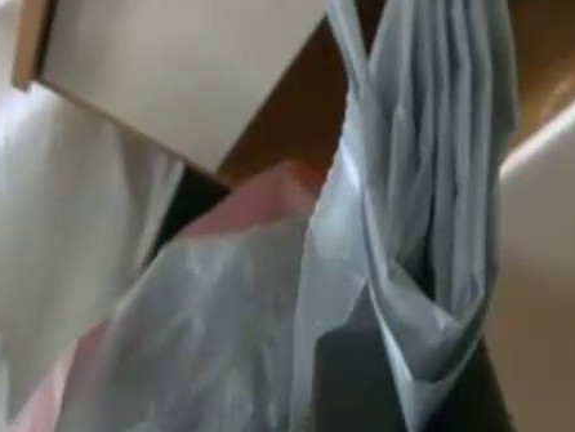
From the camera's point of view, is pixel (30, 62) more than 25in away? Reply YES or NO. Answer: NO
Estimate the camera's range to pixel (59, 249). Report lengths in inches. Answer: 21.2in
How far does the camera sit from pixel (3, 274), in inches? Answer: 20.2in
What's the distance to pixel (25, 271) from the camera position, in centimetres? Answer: 51.9cm
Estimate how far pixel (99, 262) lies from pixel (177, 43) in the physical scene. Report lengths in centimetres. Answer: 18.1cm
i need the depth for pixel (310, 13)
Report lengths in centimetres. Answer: 39.3cm
